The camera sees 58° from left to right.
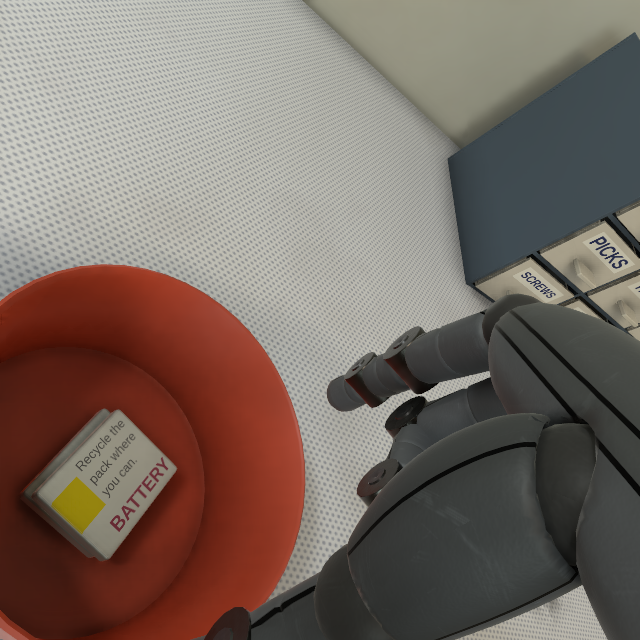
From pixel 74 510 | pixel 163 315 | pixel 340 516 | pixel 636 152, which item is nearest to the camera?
pixel 74 510

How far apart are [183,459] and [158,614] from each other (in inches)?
2.62

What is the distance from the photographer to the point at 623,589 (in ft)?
0.20

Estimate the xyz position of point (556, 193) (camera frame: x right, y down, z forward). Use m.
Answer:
(0.210, -0.112, 0.512)

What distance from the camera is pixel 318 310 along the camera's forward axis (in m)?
0.38

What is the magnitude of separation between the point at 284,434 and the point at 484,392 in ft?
0.41

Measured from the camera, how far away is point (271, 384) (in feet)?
0.80

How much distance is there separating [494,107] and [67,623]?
624 mm

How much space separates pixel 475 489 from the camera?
0.08 meters

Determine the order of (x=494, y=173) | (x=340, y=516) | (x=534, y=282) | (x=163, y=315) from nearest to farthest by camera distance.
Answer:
1. (x=163, y=315)
2. (x=340, y=516)
3. (x=534, y=282)
4. (x=494, y=173)

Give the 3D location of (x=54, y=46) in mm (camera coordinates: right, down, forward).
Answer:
(-142, -146, 308)

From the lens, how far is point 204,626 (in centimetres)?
19.2

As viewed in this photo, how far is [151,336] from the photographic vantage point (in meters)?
0.25

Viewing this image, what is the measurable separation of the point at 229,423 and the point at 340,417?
0.354ft

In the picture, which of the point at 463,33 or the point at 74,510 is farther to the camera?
the point at 463,33

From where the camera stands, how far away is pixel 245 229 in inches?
14.10

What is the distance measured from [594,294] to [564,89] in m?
0.20

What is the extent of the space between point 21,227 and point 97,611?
0.16 meters

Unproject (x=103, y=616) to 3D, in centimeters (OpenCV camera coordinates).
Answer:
(-8.0, 11.0, 21.4)

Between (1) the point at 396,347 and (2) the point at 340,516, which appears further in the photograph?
(2) the point at 340,516

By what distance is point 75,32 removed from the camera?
323 millimetres

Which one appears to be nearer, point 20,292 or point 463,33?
point 20,292

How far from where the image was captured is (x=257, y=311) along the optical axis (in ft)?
1.11
